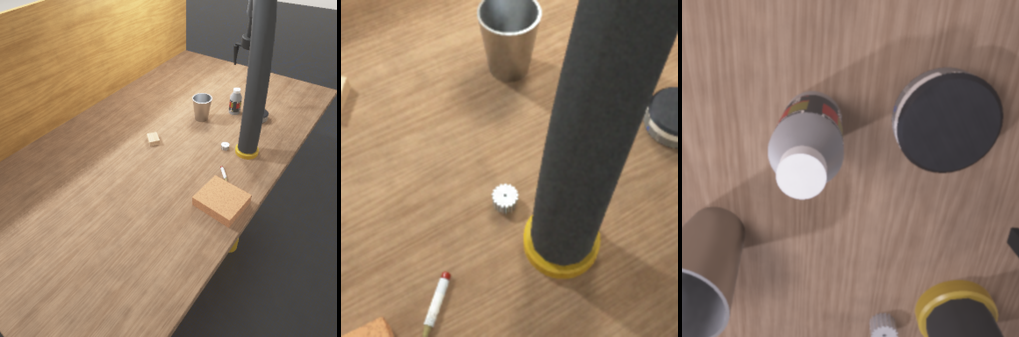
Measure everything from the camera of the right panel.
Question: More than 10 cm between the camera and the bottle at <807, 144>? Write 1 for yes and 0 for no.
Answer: 1

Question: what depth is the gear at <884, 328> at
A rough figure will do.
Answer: Maybe 39 cm.

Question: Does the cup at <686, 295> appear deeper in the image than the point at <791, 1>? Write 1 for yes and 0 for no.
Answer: 1

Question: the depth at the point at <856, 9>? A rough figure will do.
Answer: It's 27 cm away.

